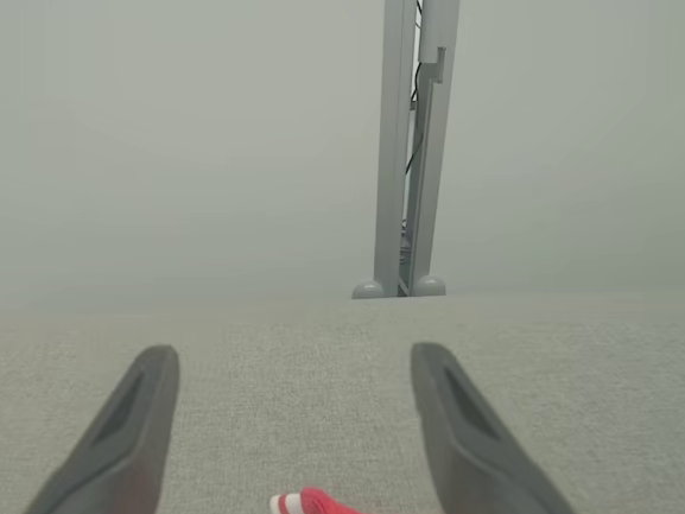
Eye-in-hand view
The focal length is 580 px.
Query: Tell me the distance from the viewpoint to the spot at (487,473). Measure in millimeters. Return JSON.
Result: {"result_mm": 75}
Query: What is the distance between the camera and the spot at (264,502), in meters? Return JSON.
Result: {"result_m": 0.239}
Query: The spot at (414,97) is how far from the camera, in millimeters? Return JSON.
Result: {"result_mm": 663}
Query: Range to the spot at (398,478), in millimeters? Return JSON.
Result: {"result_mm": 251}
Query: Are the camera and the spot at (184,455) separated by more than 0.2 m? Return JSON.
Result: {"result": true}
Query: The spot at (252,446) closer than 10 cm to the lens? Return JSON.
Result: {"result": false}
